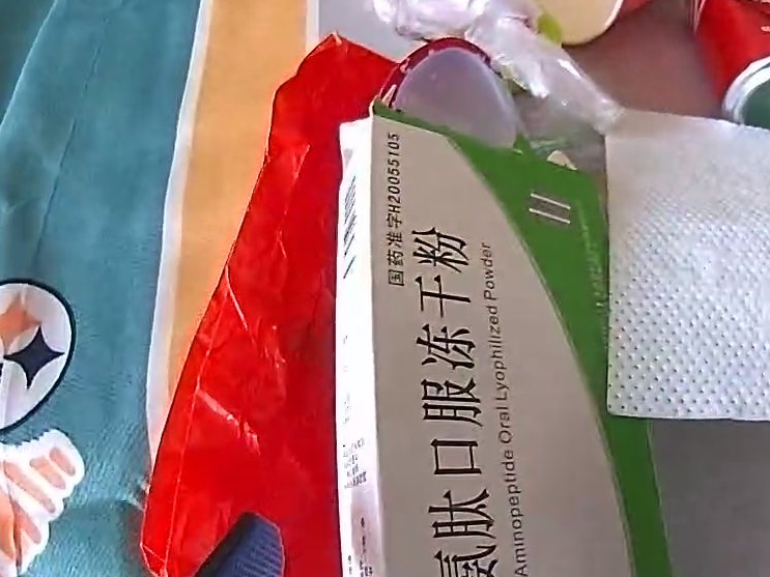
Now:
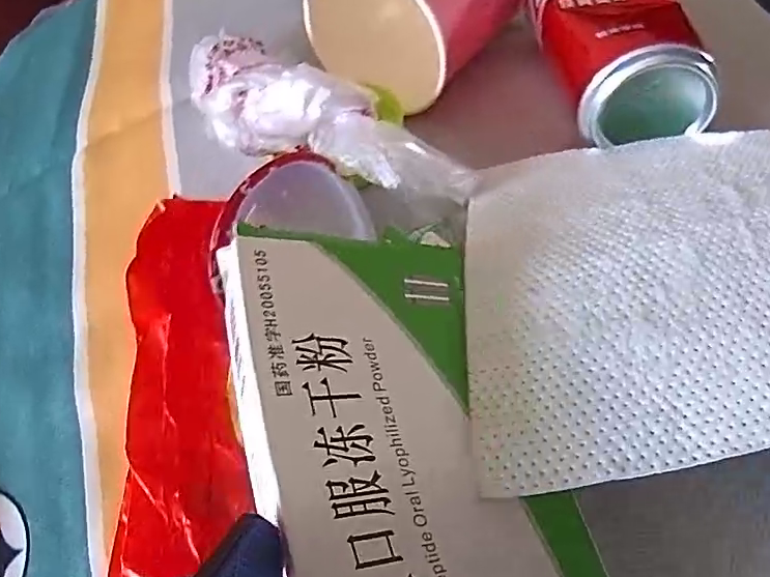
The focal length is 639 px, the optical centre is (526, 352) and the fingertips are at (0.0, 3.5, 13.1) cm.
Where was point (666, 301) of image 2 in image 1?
out of view
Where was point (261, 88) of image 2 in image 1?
out of view
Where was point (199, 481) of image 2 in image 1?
[300, 321]
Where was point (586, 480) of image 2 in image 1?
[706, 412]
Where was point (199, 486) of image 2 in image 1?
[299, 326]
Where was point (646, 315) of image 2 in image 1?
out of view
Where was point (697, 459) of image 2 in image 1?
out of view
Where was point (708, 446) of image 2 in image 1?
out of view
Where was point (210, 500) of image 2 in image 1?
[308, 344]
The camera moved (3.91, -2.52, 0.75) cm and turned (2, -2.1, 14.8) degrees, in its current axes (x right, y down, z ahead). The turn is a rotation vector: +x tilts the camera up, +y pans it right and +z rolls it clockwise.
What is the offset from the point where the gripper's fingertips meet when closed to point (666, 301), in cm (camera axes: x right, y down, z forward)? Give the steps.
Same point in image 1: out of view, so can't triangulate
Estimated depth ≈ 15.6 cm
Right of the camera = (x − centre x) × depth / focal length = (666 − 526) × 15.6 / 639 = 3.4 cm
Down from the camera = (y − centre y) × depth / focal length = (301 − 352) × 15.6 / 639 = -1.2 cm
From the fingertips = (right, down, depth) − fingertips = (3.4, -1.2, 15.6) − (0.0, 3.5, 13.1) = (3.4, -4.7, 2.5) cm
Between the fingers? no
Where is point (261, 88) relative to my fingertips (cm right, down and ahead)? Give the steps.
Same point in image 1: out of view, so can't triangulate
Estimated depth ≈ 20.8 cm
Right of the camera ≈ -9.8 cm
Down from the camera ≈ -9.8 cm
From the fingertips = (right, down, depth) − fingertips = (-9.8, -9.8, 20.8) − (0.0, 3.5, 13.1) = (-9.8, -13.3, 7.7) cm
Between the fingers? no
